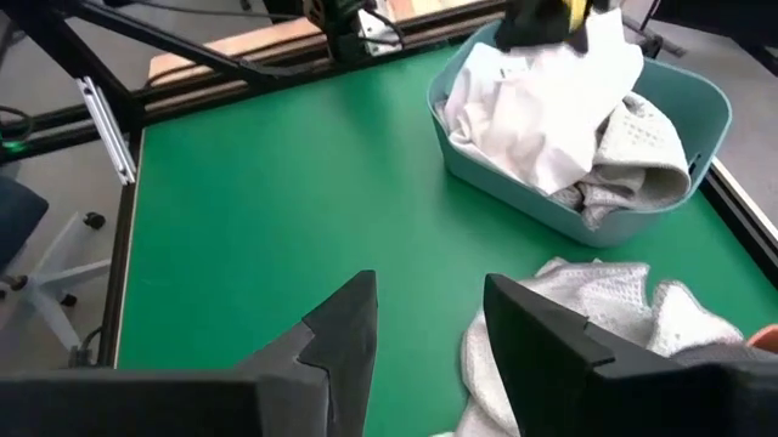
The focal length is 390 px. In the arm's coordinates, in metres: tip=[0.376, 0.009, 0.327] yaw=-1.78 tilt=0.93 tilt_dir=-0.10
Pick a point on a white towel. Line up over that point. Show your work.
White towel: pixel (536, 95)
Going straight down, the gripper lands at: (450, 416)
Error right in the image ≈ 0.110 m
Error up in the image ≈ 0.283 m
Image right, in the arm's axes = (cos(yaw), sin(yaw)) = (cos(-1.78), sin(-1.78)) = (-0.208, -0.978)
Image up, in the arm's axes = (-sin(yaw), cos(yaw)) = (0.978, -0.208)
Move = error right · image right + error up · image up = 0.110 · (-0.208, -0.978) + 0.283 · (0.978, -0.208) = (0.254, -0.166) m
Target = tip + move = (0.376, 0.009) + (0.254, -0.166) = (0.630, -0.157) m
Distance to move = √(0.254² + (-0.166)²) = 0.303 m
Lined up before moving (within 0.02 m)? 0.303 ≥ 0.02, so no
